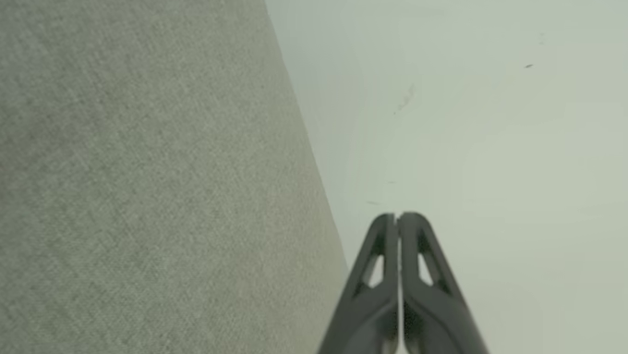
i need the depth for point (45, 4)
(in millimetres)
Point (45, 4) sits about 160 mm away.
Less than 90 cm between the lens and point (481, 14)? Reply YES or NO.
YES
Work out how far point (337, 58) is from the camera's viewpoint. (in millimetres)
That's 572 mm.
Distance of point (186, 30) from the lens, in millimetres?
233 mm or so.
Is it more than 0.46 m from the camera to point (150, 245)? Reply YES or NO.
NO
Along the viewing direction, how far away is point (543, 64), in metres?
Close to 0.516 m.
